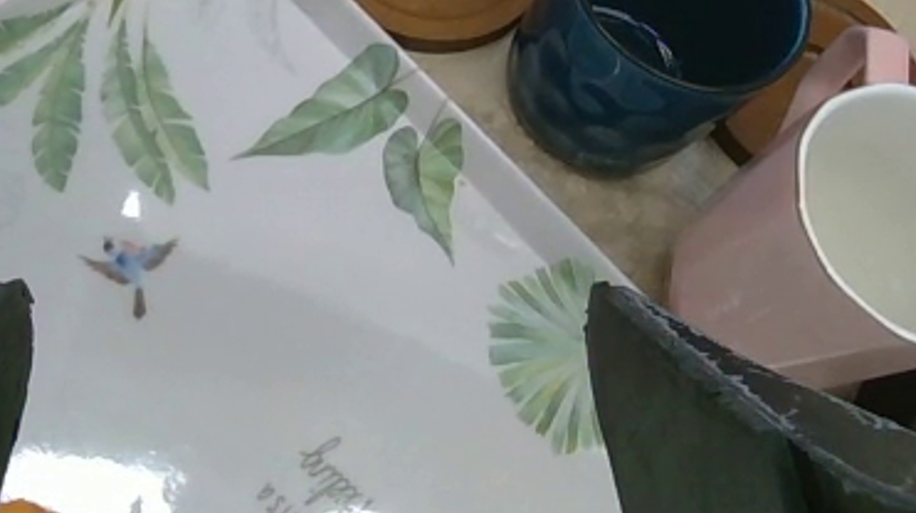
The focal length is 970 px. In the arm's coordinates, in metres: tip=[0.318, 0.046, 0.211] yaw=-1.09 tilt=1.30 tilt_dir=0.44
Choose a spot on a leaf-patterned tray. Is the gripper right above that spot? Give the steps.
Leaf-patterned tray: pixel (312, 445)
Where the gripper would land: (239, 469)
Gap right in the image ≈ 0.023 m
Gap up in the image ≈ 0.008 m
Image right, in the arm's axes = (cos(yaw), sin(yaw)) = (cos(-1.09), sin(-1.09)) = (0.462, -0.887)
Image up, in the arm's axes = (-sin(yaw), cos(yaw)) = (0.887, 0.462)
Move = gap right × image right + gap up × image up = 0.023 × (0.462, -0.887) + 0.008 × (0.887, 0.462) = (0.018, -0.017) m
Target = tip + move = (0.318, 0.046) + (0.018, -0.017) = (0.336, 0.029) m
Length of the move = √(0.018² + (-0.017)²) = 0.025 m
Lined up (within 0.02 m)? 0.025 ≥ 0.02, so no
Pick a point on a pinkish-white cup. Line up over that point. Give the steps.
Pinkish-white cup: pixel (877, 247)
Where the gripper would land: (239, 469)
Gap right in the image ≈ 0.201 m
Gap up in the image ≈ 0.063 m
Image right, in the arm's axes = (cos(yaw), sin(yaw)) = (cos(-1.09), sin(-1.09)) = (0.462, -0.887)
Image up, in the arm's axes = (-sin(yaw), cos(yaw)) = (0.887, 0.462)
Move = gap right × image right + gap up × image up = 0.201 × (0.462, -0.887) + 0.063 × (0.887, 0.462) = (0.149, -0.149) m
Target = tip + move = (0.318, 0.046) + (0.149, -0.149) = (0.467, -0.103) m
Length of the move = √(0.149² + (-0.149)²) = 0.211 m
Lined up already (within 0.02 m)? 0.211 ≥ 0.02, so no
